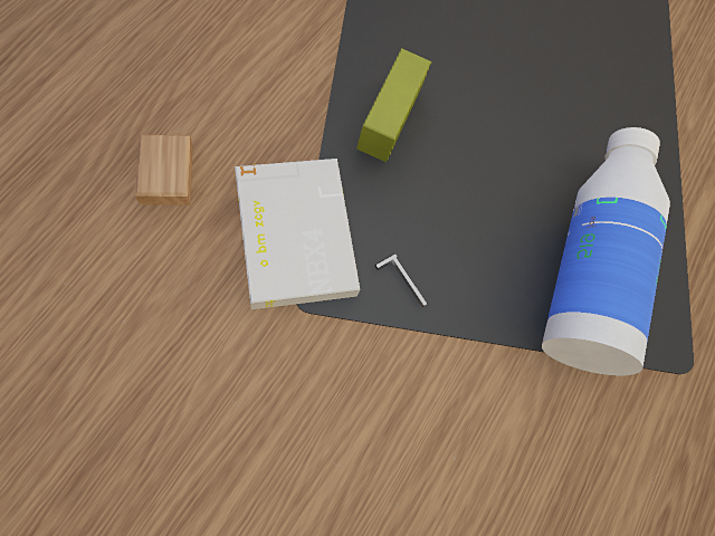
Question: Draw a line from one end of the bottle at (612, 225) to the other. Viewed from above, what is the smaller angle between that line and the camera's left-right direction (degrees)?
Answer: 71 deg.

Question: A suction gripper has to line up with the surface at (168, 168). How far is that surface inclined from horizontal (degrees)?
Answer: 0 deg.

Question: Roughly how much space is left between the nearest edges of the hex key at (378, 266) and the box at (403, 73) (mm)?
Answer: 63 mm.

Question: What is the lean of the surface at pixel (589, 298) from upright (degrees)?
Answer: 50 deg.

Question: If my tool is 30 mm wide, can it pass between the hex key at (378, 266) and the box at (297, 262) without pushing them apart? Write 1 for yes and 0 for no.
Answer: 0

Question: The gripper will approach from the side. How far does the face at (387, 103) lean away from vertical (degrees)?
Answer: 90 deg.

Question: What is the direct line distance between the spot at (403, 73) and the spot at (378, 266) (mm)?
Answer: 123 mm.

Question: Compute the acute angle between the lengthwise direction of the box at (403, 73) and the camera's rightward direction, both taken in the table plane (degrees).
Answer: 67 deg.

